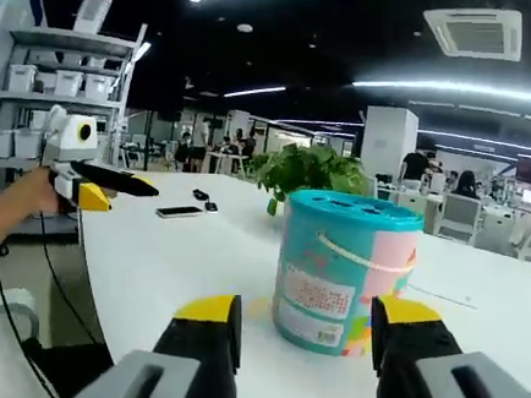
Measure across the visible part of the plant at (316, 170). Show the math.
Actual size ~ 33.8 cm
Opposite edges: (258, 185), (358, 161)
Size in pixels = sqrt((358 - 258)**2 + (185 - 161)**2) = 103 px
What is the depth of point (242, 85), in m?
5.60
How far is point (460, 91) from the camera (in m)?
3.62
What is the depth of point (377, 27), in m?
2.56
